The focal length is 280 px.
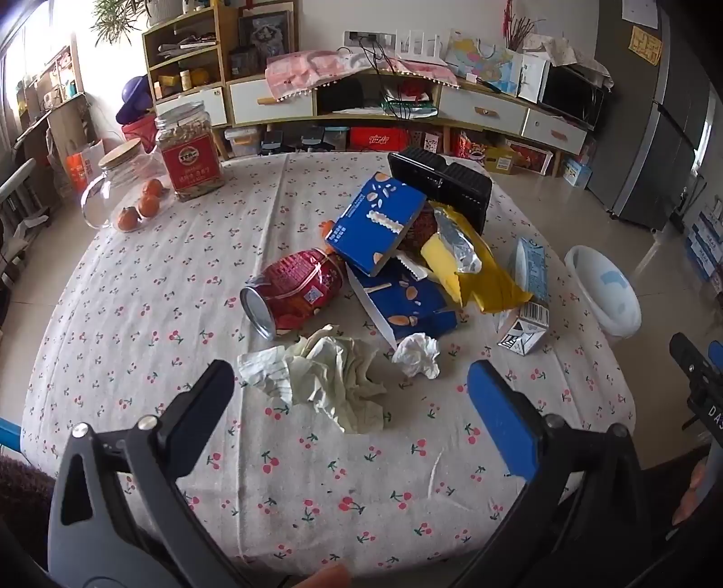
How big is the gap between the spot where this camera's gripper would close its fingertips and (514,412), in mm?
80

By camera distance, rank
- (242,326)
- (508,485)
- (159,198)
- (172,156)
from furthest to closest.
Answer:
(159,198) > (172,156) > (242,326) > (508,485)

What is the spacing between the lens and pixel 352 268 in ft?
0.882

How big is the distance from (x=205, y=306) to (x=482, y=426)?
11.03 inches

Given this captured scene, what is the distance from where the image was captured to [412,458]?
0.174 meters

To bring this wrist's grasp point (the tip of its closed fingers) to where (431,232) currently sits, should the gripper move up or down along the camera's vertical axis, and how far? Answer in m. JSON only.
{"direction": "up", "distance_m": 0.087}

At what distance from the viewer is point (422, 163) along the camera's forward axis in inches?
9.81

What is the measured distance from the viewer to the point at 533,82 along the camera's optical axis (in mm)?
859

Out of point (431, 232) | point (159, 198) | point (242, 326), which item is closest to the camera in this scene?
point (242, 326)

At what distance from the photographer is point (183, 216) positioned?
357 mm

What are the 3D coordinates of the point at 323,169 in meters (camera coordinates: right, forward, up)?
(-0.044, 0.443, 0.195)

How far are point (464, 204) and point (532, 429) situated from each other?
22.7 cm

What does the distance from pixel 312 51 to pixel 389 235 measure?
124.2cm

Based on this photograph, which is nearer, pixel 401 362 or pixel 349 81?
pixel 401 362

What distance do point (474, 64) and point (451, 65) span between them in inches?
5.04

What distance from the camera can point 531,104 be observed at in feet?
3.106

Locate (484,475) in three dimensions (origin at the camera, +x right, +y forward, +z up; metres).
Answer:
(0.104, 0.159, -0.148)

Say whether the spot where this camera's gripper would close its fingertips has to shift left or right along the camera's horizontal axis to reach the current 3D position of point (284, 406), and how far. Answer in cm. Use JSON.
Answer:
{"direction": "left", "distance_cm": 5.1}

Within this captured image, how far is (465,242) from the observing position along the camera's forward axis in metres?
0.205

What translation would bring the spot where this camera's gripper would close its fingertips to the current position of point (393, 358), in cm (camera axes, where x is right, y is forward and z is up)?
(3.5, 8.0, -2.3)

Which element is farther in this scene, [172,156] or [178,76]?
[178,76]

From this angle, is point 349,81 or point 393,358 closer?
point 393,358

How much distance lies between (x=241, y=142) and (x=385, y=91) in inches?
28.27

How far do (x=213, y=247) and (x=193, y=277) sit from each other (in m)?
0.051

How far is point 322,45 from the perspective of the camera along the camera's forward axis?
3.227ft

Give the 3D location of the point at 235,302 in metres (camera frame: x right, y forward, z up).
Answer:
(-0.114, 0.261, -0.018)

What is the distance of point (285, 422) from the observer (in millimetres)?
191
